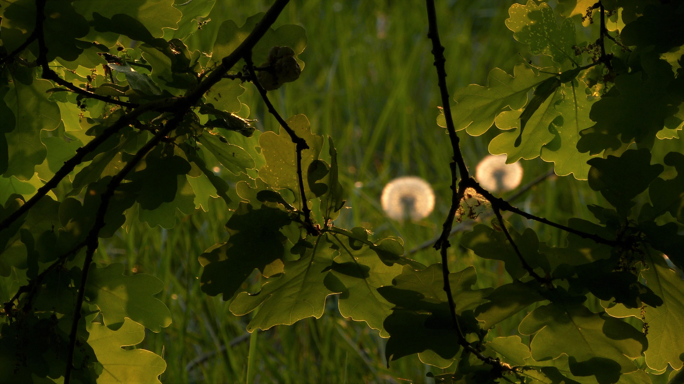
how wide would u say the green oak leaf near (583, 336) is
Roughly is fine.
approximately 5cm
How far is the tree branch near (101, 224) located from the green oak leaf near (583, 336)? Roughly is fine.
approximately 34cm
